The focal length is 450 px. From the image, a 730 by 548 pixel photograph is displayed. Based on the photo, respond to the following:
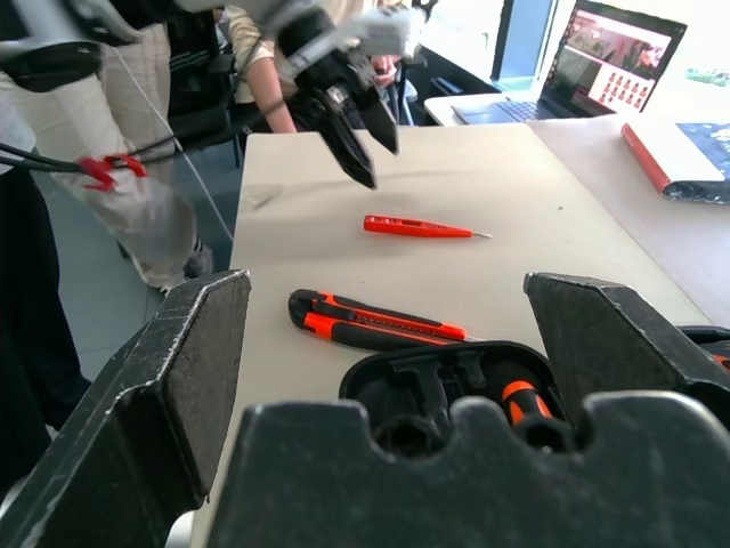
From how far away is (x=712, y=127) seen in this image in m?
0.48

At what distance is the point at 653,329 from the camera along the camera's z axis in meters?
0.07

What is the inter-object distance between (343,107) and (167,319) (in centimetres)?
34.2

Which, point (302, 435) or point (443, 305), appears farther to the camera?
point (443, 305)

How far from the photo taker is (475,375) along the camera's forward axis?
0.916 feet

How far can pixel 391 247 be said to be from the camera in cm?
40.4

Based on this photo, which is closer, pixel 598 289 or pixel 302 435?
pixel 302 435

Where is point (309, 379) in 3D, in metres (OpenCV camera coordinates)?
(-0.033, 0.072, 0.304)

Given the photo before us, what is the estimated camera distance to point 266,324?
340mm

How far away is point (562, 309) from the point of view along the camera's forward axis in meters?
0.09

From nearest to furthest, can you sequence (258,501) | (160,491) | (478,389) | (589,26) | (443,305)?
(258,501) → (160,491) → (478,389) → (443,305) → (589,26)

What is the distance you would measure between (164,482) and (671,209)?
1.615 ft

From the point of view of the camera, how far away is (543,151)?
1.730 ft

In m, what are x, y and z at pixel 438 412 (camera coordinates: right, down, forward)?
(0.046, 0.081, 0.261)

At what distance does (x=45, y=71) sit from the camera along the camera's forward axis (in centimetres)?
30.0

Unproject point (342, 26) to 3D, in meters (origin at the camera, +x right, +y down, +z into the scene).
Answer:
(-0.012, -0.184, 0.339)

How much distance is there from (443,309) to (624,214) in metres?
0.22

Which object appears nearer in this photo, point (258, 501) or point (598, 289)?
point (258, 501)

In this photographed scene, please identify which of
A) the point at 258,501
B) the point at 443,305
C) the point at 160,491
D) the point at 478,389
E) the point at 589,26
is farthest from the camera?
the point at 589,26

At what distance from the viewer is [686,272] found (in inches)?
14.02

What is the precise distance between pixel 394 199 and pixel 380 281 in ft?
0.39

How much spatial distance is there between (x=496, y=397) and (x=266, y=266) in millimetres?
215

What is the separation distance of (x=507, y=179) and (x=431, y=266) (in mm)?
167
